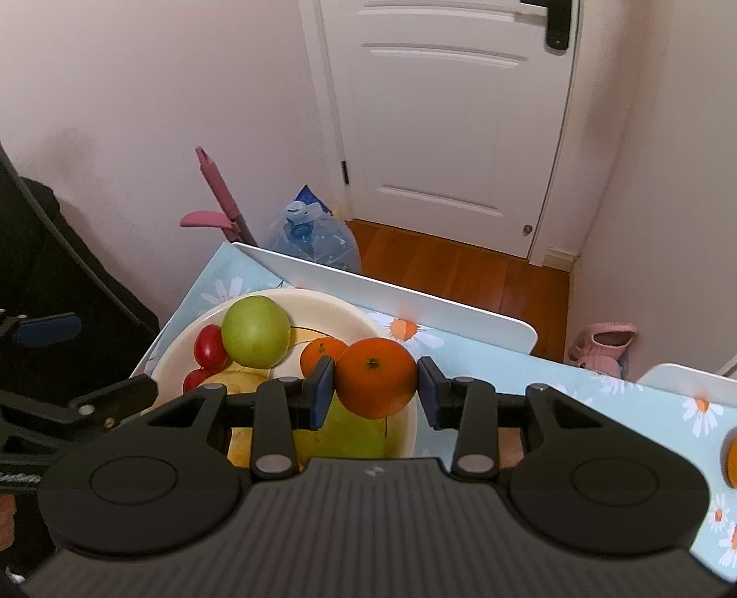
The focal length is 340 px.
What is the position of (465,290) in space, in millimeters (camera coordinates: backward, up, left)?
(-1238, -30, -342)

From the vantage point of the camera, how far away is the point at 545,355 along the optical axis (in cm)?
103.9

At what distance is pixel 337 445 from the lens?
168mm

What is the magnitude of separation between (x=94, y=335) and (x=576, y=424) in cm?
58.7

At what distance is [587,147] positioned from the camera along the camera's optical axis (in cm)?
84.1

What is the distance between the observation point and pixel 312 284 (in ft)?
0.949

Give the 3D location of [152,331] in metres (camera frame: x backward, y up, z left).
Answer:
(-0.499, -0.086, 0.379)

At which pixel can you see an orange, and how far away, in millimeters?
[375, 378], 120 millimeters

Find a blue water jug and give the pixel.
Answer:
(318, 239)

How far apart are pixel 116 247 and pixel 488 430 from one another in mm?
773

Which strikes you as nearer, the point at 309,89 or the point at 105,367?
the point at 105,367

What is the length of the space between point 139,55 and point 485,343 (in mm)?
785

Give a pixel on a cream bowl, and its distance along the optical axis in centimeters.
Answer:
[342,308], 25.0 centimeters

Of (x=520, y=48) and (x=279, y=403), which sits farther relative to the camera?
(x=520, y=48)

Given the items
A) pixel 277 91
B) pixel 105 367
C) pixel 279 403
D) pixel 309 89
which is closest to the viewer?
pixel 279 403

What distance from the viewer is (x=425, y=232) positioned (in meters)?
1.417

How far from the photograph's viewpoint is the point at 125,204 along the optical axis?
1.876 ft

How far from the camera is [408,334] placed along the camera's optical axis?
26.6 cm

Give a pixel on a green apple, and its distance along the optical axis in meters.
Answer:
[255, 330], 0.225 meters

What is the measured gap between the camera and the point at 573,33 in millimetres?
604

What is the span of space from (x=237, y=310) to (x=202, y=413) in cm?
16.5
